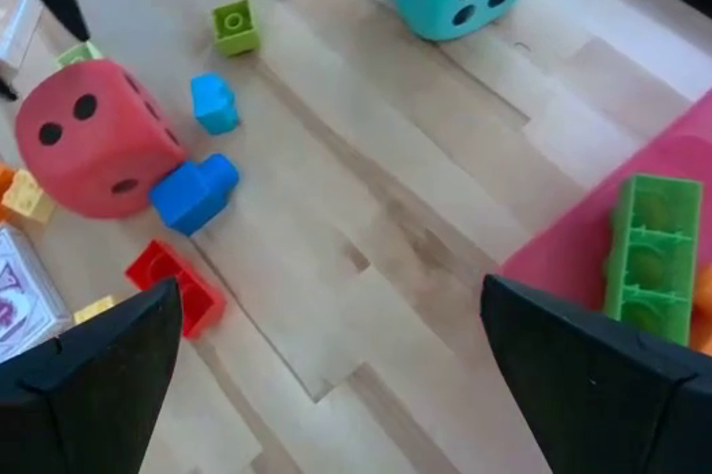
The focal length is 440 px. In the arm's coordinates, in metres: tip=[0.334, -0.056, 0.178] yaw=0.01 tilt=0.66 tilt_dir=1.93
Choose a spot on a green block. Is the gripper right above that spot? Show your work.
Green block: pixel (658, 211)
Spot straight below the gripper: (393, 328)
Offset right in the picture ≈ 0.149 m
Offset up in the picture ≈ 0.061 m
Picture right, in the arm's axes = (cos(yaw), sin(yaw)) = (cos(0.01), sin(0.01)) = (1.000, 0.010)
Picture up, in the arm's axes = (-sin(yaw), cos(yaw)) = (-0.010, 1.000)
Move = offset right × picture right + offset up × picture up = 0.149 × (1.000, 0.010) + 0.061 × (-0.010, 1.000) = (0.148, 0.062) m
New position = tip + move = (0.334, -0.056) + (0.148, 0.062) = (0.482, 0.006) m
Length of the move = √(0.148² + 0.062²) = 0.160 m
Lined up (within 0.02 m)? 0.160 ≥ 0.02, so no
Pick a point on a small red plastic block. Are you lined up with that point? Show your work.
Small red plastic block: pixel (159, 265)
Spot straight below the gripper: (393, 328)
Offset right in the picture ≈ -0.148 m
Offset up in the picture ≈ 0.039 m
Picture right, in the arm's axes = (cos(yaw), sin(yaw)) = (cos(0.01), sin(0.01)) = (1.000, 0.010)
Picture up, in the arm's axes = (-sin(yaw), cos(yaw)) = (-0.010, 1.000)
Move = offset right × picture right + offset up × picture up = -0.148 × (1.000, 0.010) + 0.039 × (-0.010, 1.000) = (-0.148, 0.038) m
New position = tip + move = (0.334, -0.056) + (-0.148, 0.038) = (0.186, -0.018) m
Length of the move = √((-0.148)² + 0.038²) = 0.153 m
Lined up (within 0.02 m)? 0.153 ≥ 0.02, so no
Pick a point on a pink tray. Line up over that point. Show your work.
Pink tray: pixel (690, 152)
Spot straight below the gripper: (393, 328)
Offset right in the picture ≈ 0.186 m
Offset up in the picture ≈ 0.104 m
Picture right, in the arm's axes = (cos(yaw), sin(yaw)) = (cos(0.01), sin(0.01)) = (1.000, 0.010)
Picture up, in the arm's axes = (-sin(yaw), cos(yaw)) = (-0.010, 1.000)
Move = offset right × picture right + offset up × picture up = 0.186 × (1.000, 0.010) + 0.104 × (-0.010, 1.000) = (0.185, 0.106) m
New position = tip + move = (0.334, -0.056) + (0.185, 0.106) = (0.519, 0.050) m
Length of the move = √(0.185² + 0.106²) = 0.213 m
Lined up already (within 0.02 m)? 0.213 ≥ 0.02, so no
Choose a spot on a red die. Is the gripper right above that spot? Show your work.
Red die: pixel (99, 146)
Spot straight below the gripper: (393, 328)
Offset right in the picture ≈ -0.162 m
Offset up in the picture ≈ 0.105 m
Picture right, in the arm's axes = (cos(yaw), sin(yaw)) = (cos(0.01), sin(0.01)) = (1.000, 0.010)
Picture up, in the arm's axes = (-sin(yaw), cos(yaw)) = (-0.010, 1.000)
Move = offset right × picture right + offset up × picture up = -0.162 × (1.000, 0.010) + 0.105 × (-0.010, 1.000) = (-0.163, 0.103) m
New position = tip + move = (0.334, -0.056) + (-0.163, 0.103) = (0.171, 0.047) m
Length of the move = √((-0.163)² + 0.103²) = 0.193 m
Lined up (within 0.02 m)? 0.193 ≥ 0.02, so no
